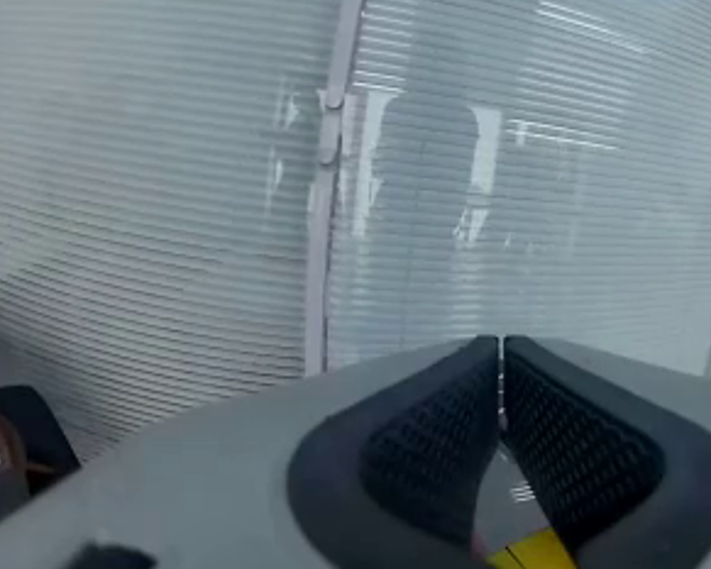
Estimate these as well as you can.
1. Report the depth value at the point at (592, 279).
69.2 centimetres
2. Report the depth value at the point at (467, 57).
55.3 centimetres
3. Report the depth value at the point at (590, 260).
67.6 centimetres
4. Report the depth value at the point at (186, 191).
68.4 centimetres
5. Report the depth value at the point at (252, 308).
76.2 centimetres
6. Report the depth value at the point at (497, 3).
50.6 centimetres
